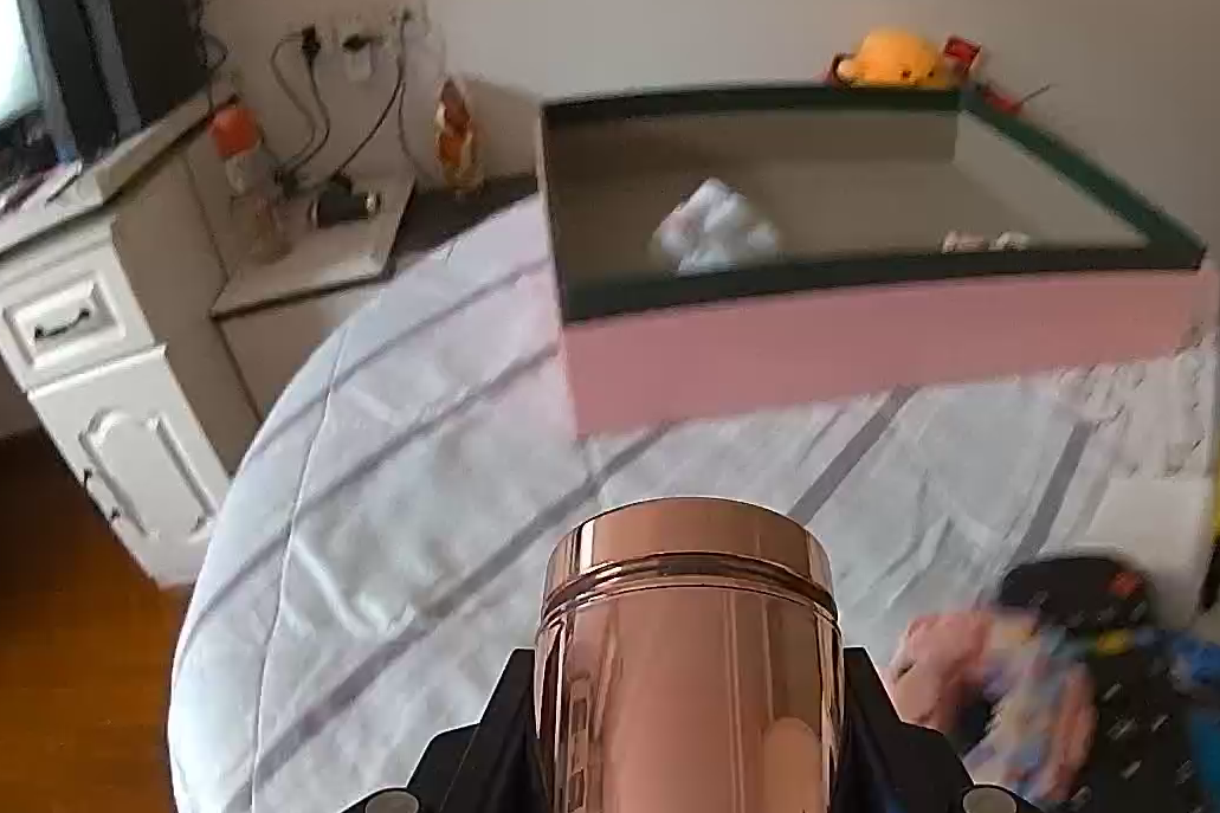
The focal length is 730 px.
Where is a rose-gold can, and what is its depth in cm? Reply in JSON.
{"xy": [689, 655], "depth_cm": 8.8}
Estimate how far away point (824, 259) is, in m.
0.23
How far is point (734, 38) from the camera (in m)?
1.16
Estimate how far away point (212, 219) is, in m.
0.92
